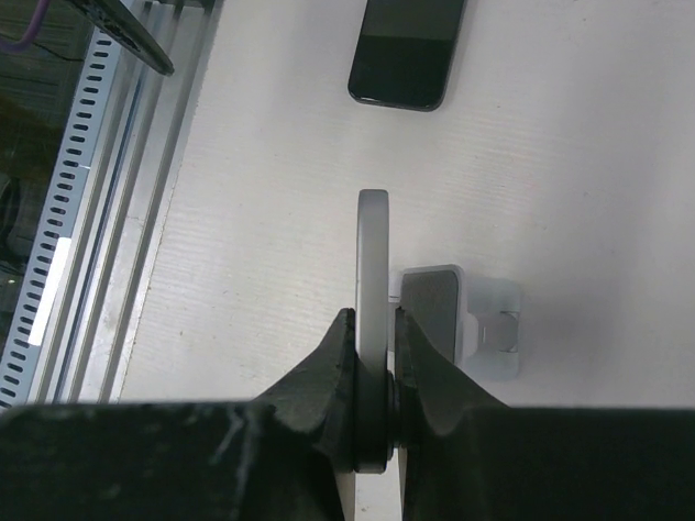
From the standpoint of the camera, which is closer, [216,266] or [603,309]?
[603,309]

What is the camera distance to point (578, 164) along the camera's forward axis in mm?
300

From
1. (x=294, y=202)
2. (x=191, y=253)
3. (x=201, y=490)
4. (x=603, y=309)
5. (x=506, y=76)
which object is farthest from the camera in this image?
(x=191, y=253)

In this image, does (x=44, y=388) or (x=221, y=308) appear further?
(x=44, y=388)

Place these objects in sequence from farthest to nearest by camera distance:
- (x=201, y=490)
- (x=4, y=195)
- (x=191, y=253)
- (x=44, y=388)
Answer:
(x=4, y=195), (x=44, y=388), (x=191, y=253), (x=201, y=490)

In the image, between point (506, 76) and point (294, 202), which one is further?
point (294, 202)

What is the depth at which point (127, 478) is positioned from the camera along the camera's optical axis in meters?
0.032

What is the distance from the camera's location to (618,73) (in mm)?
297

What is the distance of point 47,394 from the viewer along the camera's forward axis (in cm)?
41.8

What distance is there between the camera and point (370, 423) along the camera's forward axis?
0.336 ft

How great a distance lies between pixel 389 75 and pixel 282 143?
0.096 m

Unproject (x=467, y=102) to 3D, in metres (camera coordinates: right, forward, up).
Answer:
(0.084, 0.327, 0.110)

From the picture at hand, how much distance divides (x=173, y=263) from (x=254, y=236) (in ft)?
0.242

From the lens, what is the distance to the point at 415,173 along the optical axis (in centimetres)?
33.4

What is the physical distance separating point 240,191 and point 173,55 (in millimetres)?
140

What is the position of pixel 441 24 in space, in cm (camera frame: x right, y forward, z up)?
(6.7, 33.0, 16.6)

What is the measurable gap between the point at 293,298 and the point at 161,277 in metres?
0.116

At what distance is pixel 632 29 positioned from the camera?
297mm

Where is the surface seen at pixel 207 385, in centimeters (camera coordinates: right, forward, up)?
(-10.6, 37.1, -9.5)

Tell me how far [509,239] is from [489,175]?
0.046 meters

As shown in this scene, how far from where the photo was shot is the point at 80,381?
410 mm

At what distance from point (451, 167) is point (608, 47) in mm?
129

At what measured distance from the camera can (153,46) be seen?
178 mm
